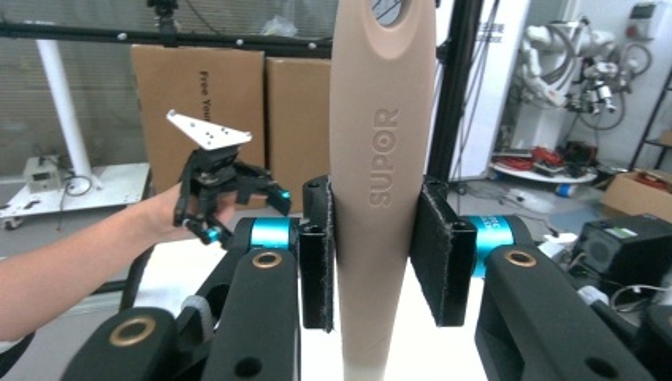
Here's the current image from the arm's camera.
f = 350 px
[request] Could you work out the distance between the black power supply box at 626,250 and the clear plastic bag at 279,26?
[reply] 2098 mm
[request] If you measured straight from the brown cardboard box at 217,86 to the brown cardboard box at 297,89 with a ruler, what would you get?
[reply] 412 mm
